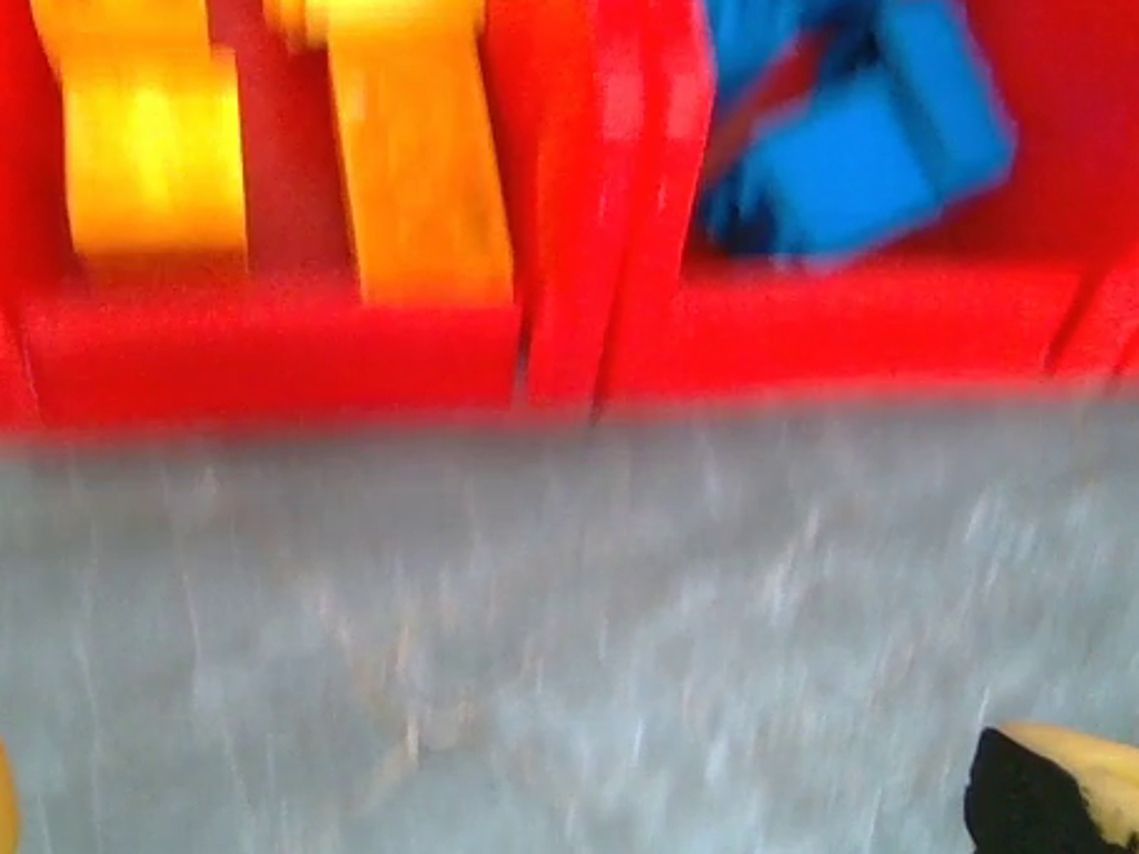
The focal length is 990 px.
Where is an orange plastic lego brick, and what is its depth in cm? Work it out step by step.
Pixel: (431, 236)
Opposite edges: (347, 180), (493, 159)
Apparent size = √((493 − 347)² + (180 − 159)²) = 148 px
True size ≈ 3.1 cm
Distance from the camera = focal length × true size / apparent size = 990 × 3.1 / 148 = 20.7 cm
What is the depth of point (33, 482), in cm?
20.5
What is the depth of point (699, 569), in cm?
22.6
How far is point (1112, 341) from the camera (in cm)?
21.2
